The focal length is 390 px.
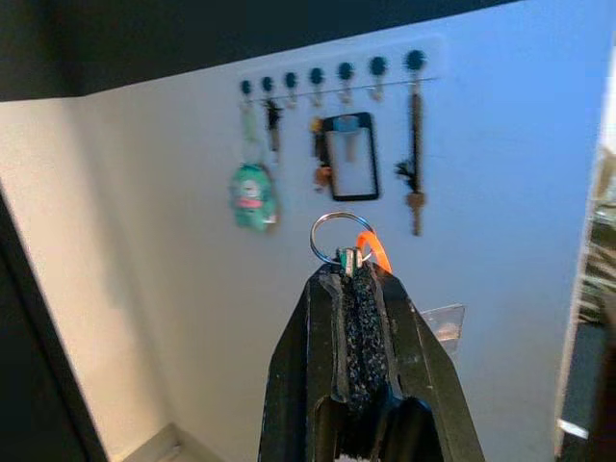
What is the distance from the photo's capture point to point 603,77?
1.028ft

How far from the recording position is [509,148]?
1.186ft

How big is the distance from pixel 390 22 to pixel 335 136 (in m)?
0.134

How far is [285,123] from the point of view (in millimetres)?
526

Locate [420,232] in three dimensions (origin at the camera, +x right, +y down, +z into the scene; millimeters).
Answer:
(123, 8, 428)

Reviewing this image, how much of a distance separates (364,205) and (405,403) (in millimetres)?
409

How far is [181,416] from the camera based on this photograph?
0.892 meters

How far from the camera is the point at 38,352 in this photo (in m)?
0.839

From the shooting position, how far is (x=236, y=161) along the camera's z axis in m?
0.604

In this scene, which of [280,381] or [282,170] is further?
[282,170]

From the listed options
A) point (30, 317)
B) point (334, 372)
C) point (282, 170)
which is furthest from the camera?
point (30, 317)

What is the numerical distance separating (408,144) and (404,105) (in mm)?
42

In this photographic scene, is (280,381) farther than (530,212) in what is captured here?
No

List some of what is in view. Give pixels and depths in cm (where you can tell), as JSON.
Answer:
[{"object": "keys", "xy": [339, 243]}, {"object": "black card holder", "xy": [350, 158], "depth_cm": 46.8}, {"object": "plush charm", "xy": [252, 197], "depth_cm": 58.0}, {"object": "hook rail", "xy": [331, 75], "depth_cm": 46.4}, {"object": "hanging key", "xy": [416, 144], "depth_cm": 41.3}]

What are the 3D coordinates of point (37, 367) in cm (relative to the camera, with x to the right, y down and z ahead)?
(-58.1, 30.6, 83.6)

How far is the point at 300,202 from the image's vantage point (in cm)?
53.0

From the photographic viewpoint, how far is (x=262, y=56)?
1.720 feet

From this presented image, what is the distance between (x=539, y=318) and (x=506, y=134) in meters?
0.180
